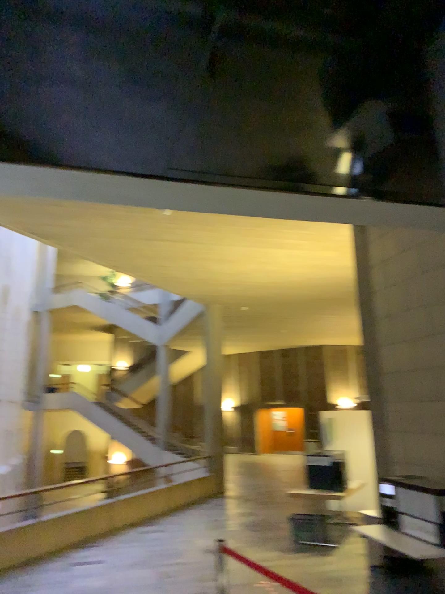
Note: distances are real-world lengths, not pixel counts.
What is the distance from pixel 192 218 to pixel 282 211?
47 centimetres

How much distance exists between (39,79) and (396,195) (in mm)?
1731

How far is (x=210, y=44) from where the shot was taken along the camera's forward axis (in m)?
1.43

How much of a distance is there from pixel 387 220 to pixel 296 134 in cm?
93

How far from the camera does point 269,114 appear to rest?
1.73 meters

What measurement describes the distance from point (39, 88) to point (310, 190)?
130cm

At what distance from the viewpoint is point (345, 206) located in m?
2.52

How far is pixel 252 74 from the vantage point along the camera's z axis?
5.04 feet

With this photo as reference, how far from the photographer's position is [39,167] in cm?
208

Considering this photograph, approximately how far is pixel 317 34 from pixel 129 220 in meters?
1.46

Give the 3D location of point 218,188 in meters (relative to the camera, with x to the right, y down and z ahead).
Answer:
(-0.02, -0.49, 2.33)

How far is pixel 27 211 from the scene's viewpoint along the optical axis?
2475 mm

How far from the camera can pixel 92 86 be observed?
5.09 feet

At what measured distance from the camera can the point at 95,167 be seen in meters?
2.08

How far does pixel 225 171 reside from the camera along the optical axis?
7.26ft

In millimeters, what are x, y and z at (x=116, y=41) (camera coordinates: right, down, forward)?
(-298, -700, 1387)

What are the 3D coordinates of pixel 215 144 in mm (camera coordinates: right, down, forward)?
(-24, -586, 1969)
